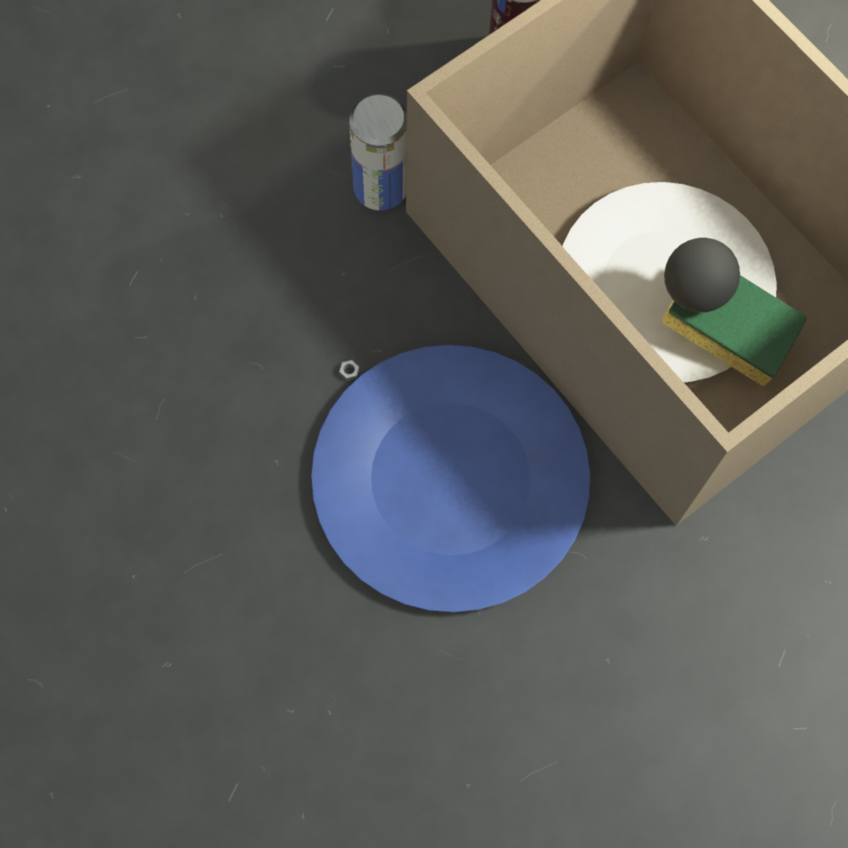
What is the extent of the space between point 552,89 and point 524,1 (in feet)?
0.287

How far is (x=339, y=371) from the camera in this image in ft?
4.459

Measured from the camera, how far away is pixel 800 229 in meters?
1.413

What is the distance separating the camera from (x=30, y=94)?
57.42 inches

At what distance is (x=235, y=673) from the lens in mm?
1275

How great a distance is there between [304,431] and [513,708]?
316mm

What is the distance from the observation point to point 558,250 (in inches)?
46.01

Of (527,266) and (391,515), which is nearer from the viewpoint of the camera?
(527,266)

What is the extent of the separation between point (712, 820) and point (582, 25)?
0.708 m

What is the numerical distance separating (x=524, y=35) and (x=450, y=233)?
0.195m

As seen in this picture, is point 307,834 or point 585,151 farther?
point 585,151

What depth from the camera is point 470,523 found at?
131.8 cm

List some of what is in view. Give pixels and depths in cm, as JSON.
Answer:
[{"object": "sponge", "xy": [743, 331], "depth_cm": 132.6}, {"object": "ball", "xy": [702, 275], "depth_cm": 126.7}]

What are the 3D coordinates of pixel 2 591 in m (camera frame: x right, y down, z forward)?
(-0.375, 0.149, 1.295)

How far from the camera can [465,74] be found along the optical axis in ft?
4.054

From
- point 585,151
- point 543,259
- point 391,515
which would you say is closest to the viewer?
point 543,259

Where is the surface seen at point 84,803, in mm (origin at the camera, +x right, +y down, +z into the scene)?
(-288, 322, 1237)

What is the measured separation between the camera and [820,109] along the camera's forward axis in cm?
126.4
